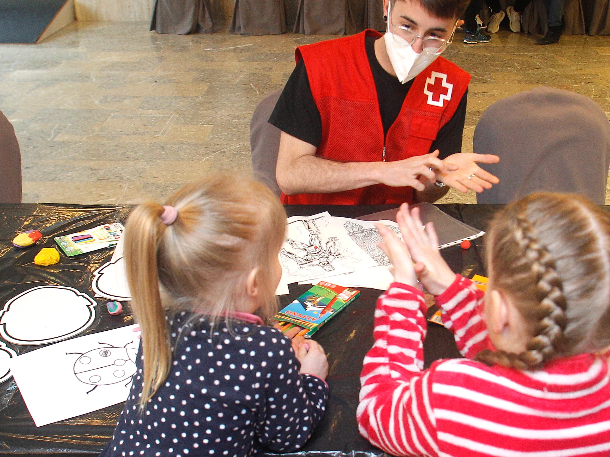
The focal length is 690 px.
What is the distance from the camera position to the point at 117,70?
227 inches

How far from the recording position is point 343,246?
1.71 metres

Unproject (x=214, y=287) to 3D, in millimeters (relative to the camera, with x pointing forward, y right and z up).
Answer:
(1125, -142, -95)

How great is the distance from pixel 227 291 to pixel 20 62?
5.59 meters

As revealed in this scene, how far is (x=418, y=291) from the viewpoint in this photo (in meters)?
1.26

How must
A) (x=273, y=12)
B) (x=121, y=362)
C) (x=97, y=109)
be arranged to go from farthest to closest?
(x=273, y=12) → (x=97, y=109) → (x=121, y=362)

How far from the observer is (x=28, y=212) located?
196cm

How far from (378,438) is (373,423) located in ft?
0.10

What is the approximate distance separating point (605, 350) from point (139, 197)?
3.04 metres

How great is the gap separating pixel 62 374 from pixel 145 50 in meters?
5.36

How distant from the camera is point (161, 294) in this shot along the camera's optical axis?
1141 mm

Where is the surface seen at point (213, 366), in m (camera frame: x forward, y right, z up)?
(1.10, -0.14, -0.22)

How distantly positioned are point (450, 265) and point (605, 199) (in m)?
1.68

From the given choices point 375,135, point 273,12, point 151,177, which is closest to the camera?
point 375,135

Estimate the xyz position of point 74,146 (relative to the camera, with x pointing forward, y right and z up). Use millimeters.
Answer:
(4395, -1392, 501)

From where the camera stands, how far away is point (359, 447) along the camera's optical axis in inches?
45.6

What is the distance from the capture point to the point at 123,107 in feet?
16.4

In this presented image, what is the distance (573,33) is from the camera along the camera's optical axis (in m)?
6.62

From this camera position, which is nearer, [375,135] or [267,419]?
[267,419]

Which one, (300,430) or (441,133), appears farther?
(441,133)

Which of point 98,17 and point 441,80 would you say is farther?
point 98,17

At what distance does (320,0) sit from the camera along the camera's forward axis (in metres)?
6.56

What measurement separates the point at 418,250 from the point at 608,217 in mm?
486
